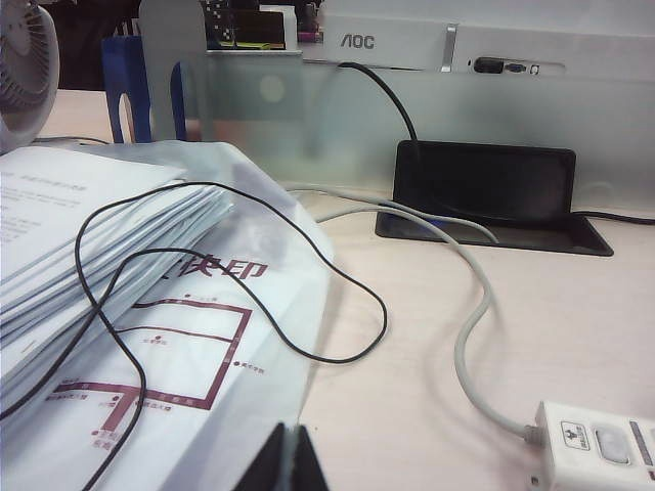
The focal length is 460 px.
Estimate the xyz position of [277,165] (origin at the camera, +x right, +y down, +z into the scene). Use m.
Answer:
(-0.085, -0.118, 0.673)

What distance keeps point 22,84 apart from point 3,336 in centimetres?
42.3

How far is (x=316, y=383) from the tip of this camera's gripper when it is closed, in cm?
24.0

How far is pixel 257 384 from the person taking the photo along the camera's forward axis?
0.998 ft

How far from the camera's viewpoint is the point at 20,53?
21.24 inches

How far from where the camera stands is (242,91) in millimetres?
629

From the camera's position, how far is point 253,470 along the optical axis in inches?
3.23

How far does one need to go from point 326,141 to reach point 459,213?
20.6 centimetres

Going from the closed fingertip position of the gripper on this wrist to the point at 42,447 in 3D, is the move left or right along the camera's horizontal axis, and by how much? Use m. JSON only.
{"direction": "left", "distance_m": 0.144}

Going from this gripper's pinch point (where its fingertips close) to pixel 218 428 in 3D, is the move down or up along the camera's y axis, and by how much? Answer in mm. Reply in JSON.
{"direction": "down", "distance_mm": 68}

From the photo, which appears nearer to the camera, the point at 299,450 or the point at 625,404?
the point at 299,450

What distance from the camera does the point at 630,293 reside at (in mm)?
443

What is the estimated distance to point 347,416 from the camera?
0.302m

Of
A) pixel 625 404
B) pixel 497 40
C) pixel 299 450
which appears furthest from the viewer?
pixel 497 40

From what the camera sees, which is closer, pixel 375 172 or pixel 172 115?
pixel 172 115

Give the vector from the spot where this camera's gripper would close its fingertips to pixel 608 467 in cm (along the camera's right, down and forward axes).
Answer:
(14.6, 7.3, 13.8)

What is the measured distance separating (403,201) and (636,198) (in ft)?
1.013

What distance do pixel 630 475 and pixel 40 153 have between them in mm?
566

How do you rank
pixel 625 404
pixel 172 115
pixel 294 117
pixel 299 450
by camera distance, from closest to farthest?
pixel 299 450
pixel 625 404
pixel 172 115
pixel 294 117

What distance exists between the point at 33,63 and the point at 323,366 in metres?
0.519

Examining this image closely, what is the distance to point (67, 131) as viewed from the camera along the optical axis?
83.1 cm

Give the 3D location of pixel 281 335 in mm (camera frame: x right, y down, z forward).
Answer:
(-40, 65, 340)

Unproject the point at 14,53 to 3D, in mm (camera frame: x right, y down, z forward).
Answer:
(-369, -222, 532)

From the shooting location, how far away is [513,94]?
1.911ft

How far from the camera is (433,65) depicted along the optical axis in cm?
75.5

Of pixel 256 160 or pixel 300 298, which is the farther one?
pixel 256 160

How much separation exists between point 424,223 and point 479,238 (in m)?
0.066
